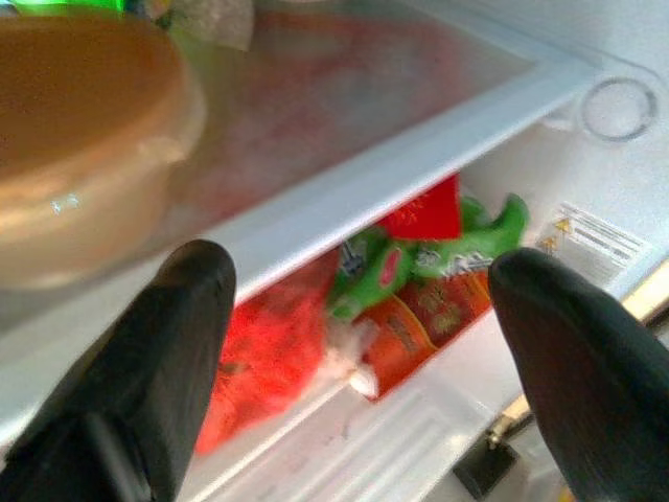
Depth difference? pixel column 483, row 229 vs. pixel column 46, row 223. Give it in cm. No need to be exact.
19
Which is nearer to us in this shot, pixel column 407, row 186 or pixel column 285, row 319?
pixel column 407, row 186
Tell me which of pixel column 450, row 128 and pixel column 624, row 391 sits nearer to the lens.
pixel column 624, row 391
does pixel column 93, row 208 sit further than 6 cm away from the lens
Reply YES or NO.
YES
Kindly provide the distance between pixel column 46, row 223 and pixel column 407, row 186. Give it in cm. No need to be exact.
15
